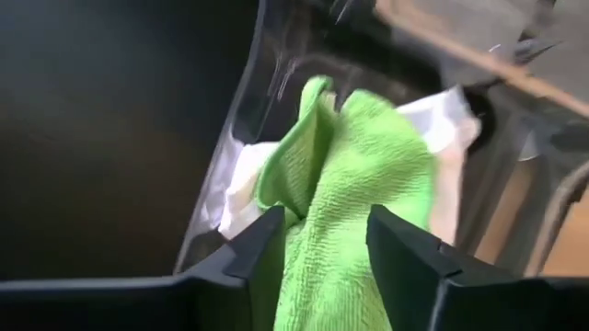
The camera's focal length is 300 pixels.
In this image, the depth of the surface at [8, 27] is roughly 19.7 cm.
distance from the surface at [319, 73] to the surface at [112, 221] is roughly 18.0 cm
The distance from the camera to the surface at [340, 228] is 14.5 cm.
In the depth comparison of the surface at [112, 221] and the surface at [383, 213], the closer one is the surface at [383, 213].
